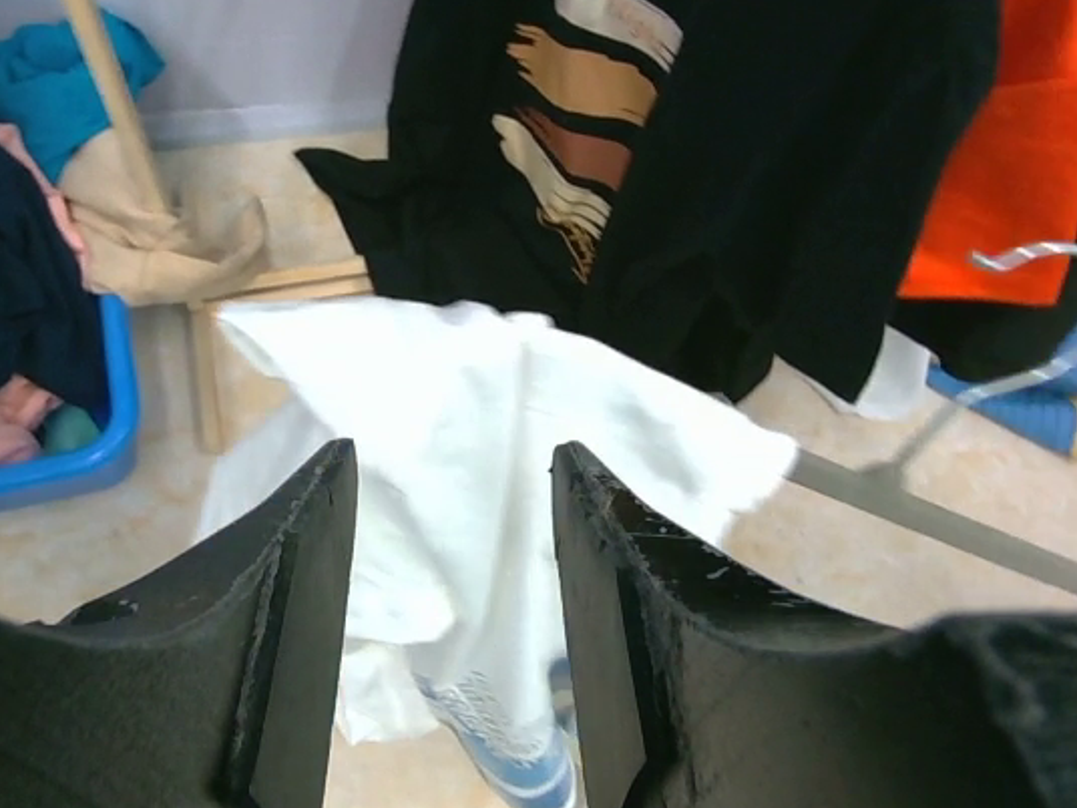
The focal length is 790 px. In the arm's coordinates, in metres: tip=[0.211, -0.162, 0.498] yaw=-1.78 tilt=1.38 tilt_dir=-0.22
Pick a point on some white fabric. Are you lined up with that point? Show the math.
White fabric: at (457, 400)
Spot straight below the gripper: (427, 598)
Error right in the picture ≈ 0.005 m
Error up in the picture ≈ 0.040 m
Picture right, in the arm's axes = (cos(yaw), sin(yaw)) = (cos(-1.78), sin(-1.78)) = (-0.208, -0.978)
Picture up, in the arm's axes = (-sin(yaw), cos(yaw)) = (0.978, -0.208)
Move = error right * picture right + error up * picture up = 0.005 * (-0.208, -0.978) + 0.040 * (0.978, -0.208) = (0.038, -0.013) m
New position = tip + move = (0.211, -0.162) + (0.038, -0.013) = (0.249, -0.175) m
Distance to move = sqrt(0.038^2 + (-0.013)^2) = 0.040 m
Lined up (within 0.02 m)? 0.040 >= 0.02, so no
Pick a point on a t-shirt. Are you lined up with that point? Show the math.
T-shirt: at (694, 173)
Spot straight below the gripper: (427, 598)
Error right in the picture ≈ 0.155 m
Error up in the picture ≈ 0.267 m
Picture right, in the arm's axes = (cos(yaw), sin(yaw)) = (cos(-1.78), sin(-1.78)) = (-0.208, -0.978)
Picture up, in the arm's axes = (-sin(yaw), cos(yaw)) = (0.978, -0.208)
Move = error right * picture right + error up * picture up = 0.155 * (-0.208, -0.978) + 0.267 * (0.978, -0.208) = (0.229, -0.207) m
New position = tip + move = (0.211, -0.162) + (0.229, -0.207) = (0.440, -0.369) m
Distance to move = sqrt(0.229^2 + (-0.207)^2) = 0.309 m
Lined up (within 0.02 m)? 0.309 >= 0.02, so no
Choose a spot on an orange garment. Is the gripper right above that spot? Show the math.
Orange garment: at (1011, 189)
Spot straight below the gripper: (427, 598)
Error right in the picture ≈ 0.289 m
Error up in the picture ≈ 0.211 m
Picture right, in the arm's axes = (cos(yaw), sin(yaw)) = (cos(-1.78), sin(-1.78)) = (-0.208, -0.978)
Picture up, in the arm's axes = (-sin(yaw), cos(yaw)) = (0.978, -0.208)
Move = error right * picture right + error up * picture up = 0.289 * (-0.208, -0.978) + 0.211 * (0.978, -0.208) = (0.146, -0.327) m
New position = tip + move = (0.211, -0.162) + (0.146, -0.327) = (0.357, -0.489) m
Distance to move = sqrt(0.146^2 + (-0.327)^2) = 0.358 m
Lined up (within 0.02 m)? 0.358 >= 0.02, so no
